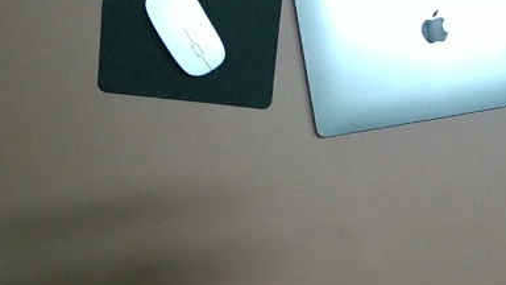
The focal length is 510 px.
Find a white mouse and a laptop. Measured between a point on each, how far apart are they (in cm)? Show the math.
White mouse: pixel (183, 27), depth ≈ 57.2 cm
Laptop: pixel (435, 24), depth ≈ 58.8 cm
Gap in the image plane ≈ 28.7 cm
Depth gap = 58.8 − 57.2 = 1.6 cm
Total distance = √(gap in the image plane² + depth gap²) = √(28.7² + 1.6²) = 28.7 cm
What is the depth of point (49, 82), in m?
0.60
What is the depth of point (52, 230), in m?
0.62
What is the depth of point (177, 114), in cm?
60.8
